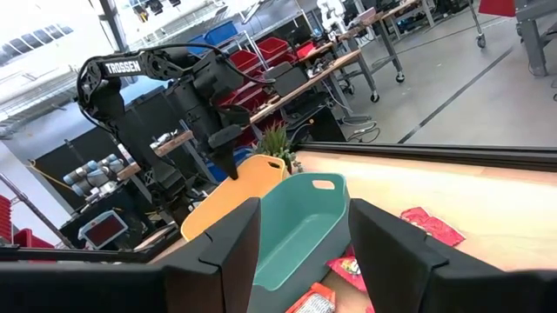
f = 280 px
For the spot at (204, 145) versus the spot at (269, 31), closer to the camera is the spot at (204, 145).
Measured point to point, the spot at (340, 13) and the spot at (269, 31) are 0.98 m apart.
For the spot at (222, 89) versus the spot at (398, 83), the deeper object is the spot at (398, 83).
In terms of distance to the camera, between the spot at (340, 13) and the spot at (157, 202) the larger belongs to the spot at (340, 13).
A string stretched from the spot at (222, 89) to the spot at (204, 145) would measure 0.12 m.
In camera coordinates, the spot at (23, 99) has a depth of 3.63 m.
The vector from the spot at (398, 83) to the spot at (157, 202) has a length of 4.04 m.
